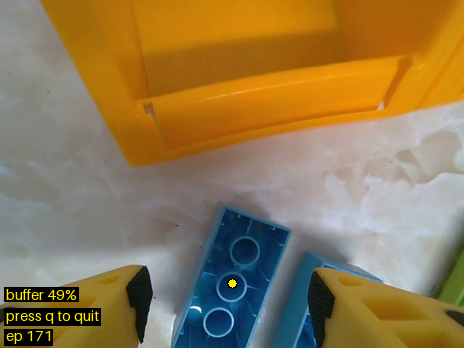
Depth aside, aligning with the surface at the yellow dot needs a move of 0.001 m to the right and 0.028 m down.
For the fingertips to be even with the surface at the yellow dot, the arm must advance 0.025 m.
